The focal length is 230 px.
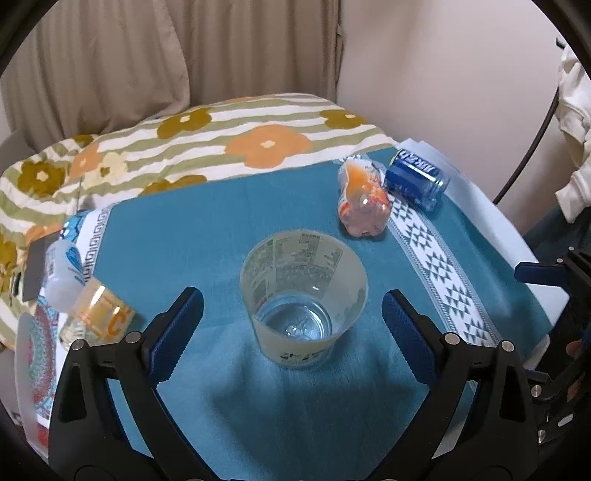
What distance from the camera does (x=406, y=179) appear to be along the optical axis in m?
0.278

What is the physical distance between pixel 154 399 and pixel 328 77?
153.4cm

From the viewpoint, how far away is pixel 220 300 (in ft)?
0.672

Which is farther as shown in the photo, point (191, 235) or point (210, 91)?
point (210, 91)

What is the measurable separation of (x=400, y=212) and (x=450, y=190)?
11.4 cm

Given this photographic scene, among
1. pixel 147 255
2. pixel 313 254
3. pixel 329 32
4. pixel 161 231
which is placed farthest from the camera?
pixel 329 32

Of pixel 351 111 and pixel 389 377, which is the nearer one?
pixel 389 377

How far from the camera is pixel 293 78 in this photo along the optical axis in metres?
1.206

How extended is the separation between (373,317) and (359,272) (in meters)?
0.109

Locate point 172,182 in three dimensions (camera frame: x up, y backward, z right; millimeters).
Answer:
(136, -623, -375)

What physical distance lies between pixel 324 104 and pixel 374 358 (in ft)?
3.803

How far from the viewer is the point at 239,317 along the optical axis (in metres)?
0.194

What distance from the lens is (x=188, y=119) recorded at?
34.01 inches

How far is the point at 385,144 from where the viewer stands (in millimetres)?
701

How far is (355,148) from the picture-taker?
2.353 ft

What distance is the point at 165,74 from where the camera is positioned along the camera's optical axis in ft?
2.771

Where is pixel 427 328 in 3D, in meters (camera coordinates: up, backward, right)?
(-0.041, -0.074, 0.054)

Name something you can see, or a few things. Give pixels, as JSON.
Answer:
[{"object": "white triangle band", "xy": [444, 273]}]
